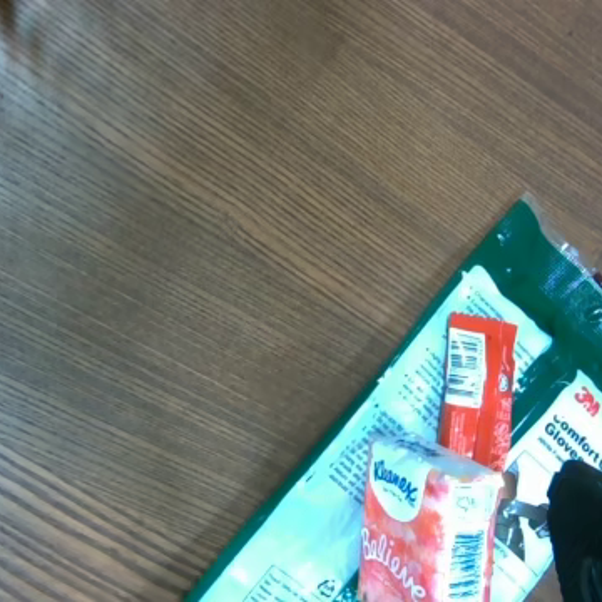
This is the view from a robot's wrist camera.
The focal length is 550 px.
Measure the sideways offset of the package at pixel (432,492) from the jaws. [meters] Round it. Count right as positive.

0.06

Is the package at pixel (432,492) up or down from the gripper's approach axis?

down

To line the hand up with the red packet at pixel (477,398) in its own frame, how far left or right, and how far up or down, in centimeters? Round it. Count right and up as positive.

[9, -6]

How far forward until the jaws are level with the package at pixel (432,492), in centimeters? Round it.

7

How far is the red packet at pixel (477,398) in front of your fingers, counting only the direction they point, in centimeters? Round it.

12

